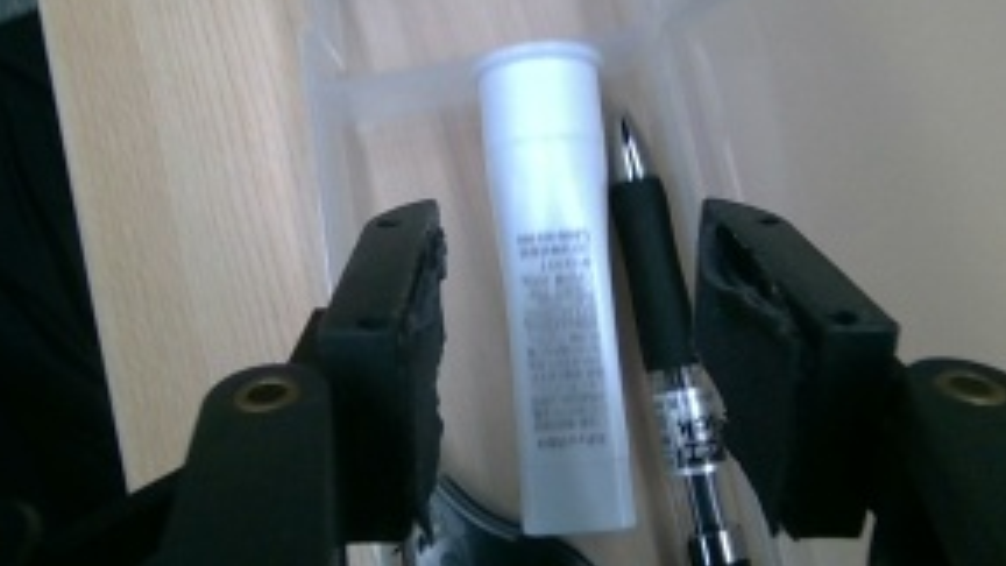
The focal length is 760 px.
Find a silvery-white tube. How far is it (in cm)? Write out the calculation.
Pixel: (539, 75)
Opposite edges: (536, 43), (575, 527)
Size in the image = √((575 − 536)² + (527 − 43)²) = 486 px
Physical size ≈ 9.0 cm
Depth = focal length × physical size / size in the image = 760 × 9.0 / 486 = 14.1 cm
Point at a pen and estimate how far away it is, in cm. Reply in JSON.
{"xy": [689, 407], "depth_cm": 14.4}
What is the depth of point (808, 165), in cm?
16.2
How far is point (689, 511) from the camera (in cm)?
14.3
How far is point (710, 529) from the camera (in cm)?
13.9
